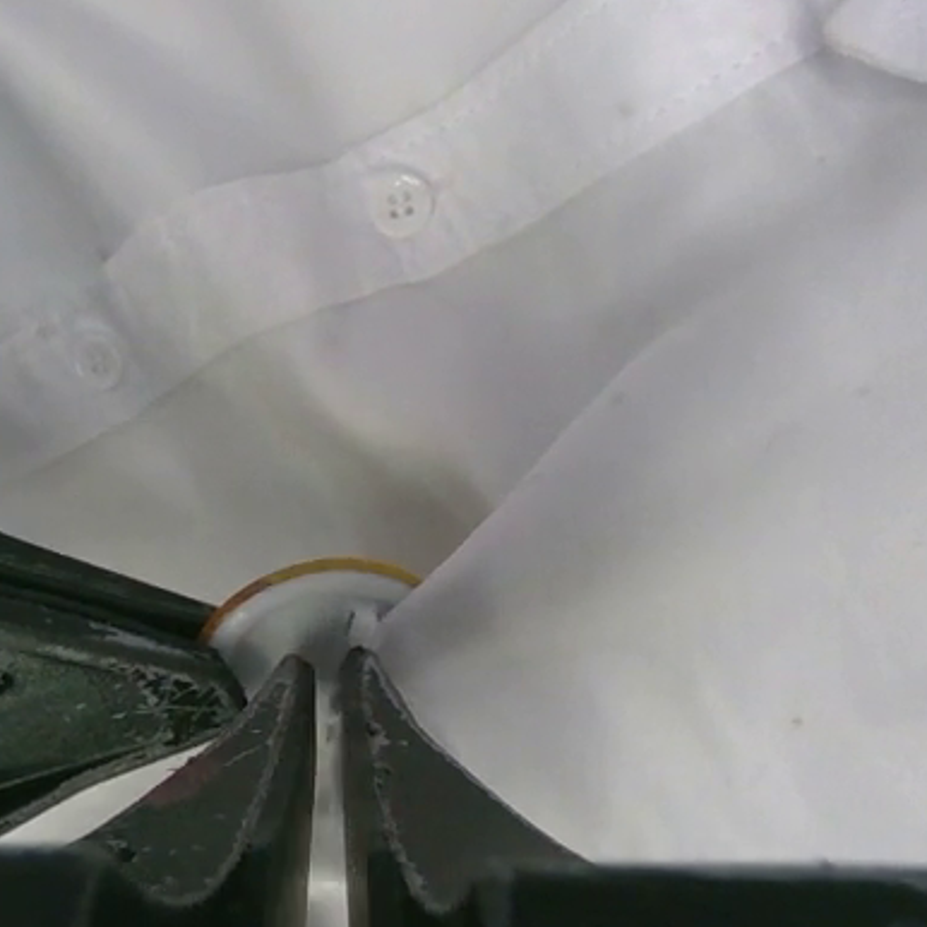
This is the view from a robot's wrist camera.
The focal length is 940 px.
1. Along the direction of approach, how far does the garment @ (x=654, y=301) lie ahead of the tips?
51 mm
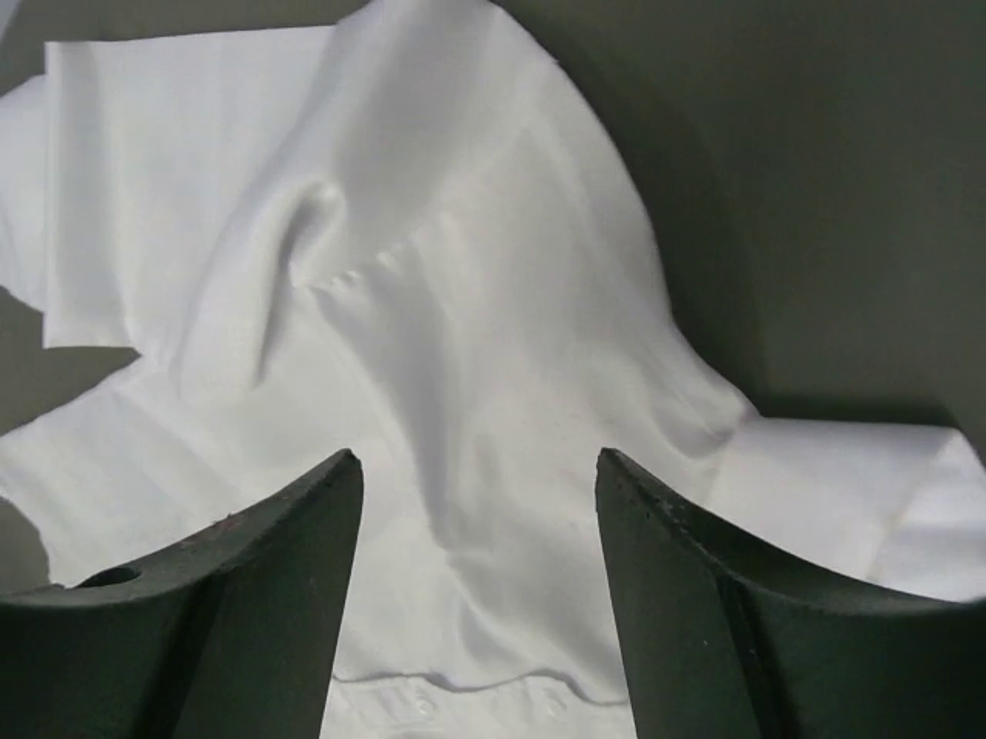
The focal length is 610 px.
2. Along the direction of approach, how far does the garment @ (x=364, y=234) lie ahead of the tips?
100 mm
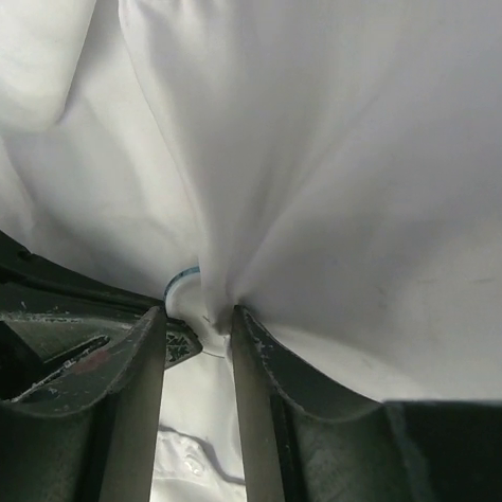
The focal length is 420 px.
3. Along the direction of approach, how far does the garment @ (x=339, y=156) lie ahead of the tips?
6 mm
